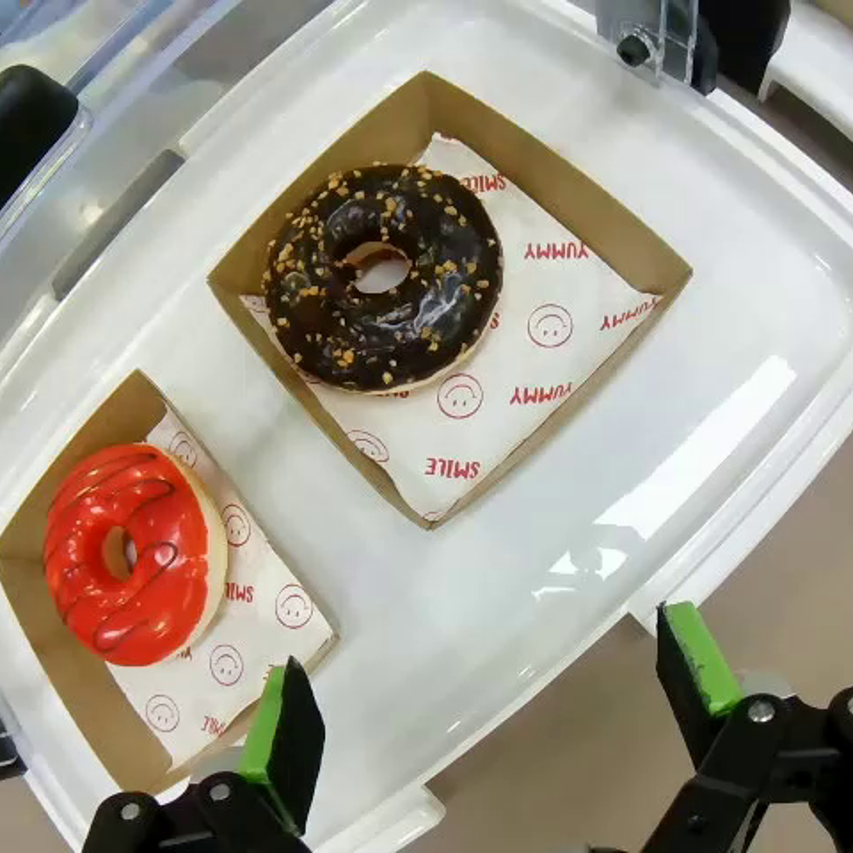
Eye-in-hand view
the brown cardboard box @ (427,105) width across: 144 mm
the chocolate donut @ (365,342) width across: 92 mm
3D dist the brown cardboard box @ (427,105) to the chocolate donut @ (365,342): 112 mm
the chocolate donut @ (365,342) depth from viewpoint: 230 mm
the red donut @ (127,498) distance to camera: 243 mm
